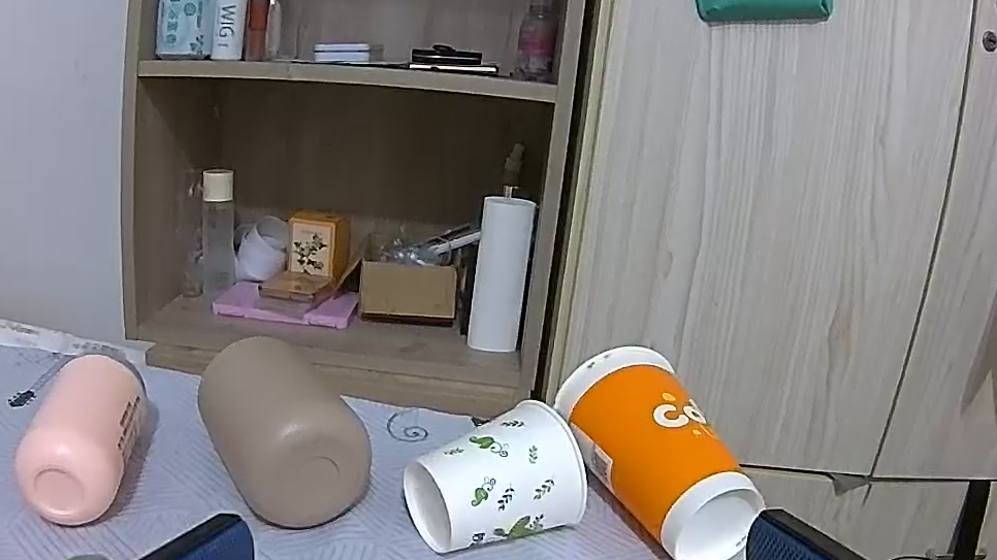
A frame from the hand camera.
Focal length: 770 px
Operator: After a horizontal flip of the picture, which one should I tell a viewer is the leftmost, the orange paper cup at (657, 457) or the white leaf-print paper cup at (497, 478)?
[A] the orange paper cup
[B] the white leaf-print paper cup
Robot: A
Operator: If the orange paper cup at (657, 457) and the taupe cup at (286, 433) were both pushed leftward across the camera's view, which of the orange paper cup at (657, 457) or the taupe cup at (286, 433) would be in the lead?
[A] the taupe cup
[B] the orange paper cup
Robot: A
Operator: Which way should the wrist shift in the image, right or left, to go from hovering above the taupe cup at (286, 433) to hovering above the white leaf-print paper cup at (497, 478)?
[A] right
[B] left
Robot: A
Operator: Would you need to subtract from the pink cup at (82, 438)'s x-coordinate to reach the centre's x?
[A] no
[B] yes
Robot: A
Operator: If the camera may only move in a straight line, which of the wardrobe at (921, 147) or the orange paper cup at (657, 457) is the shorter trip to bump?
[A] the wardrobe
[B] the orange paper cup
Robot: B
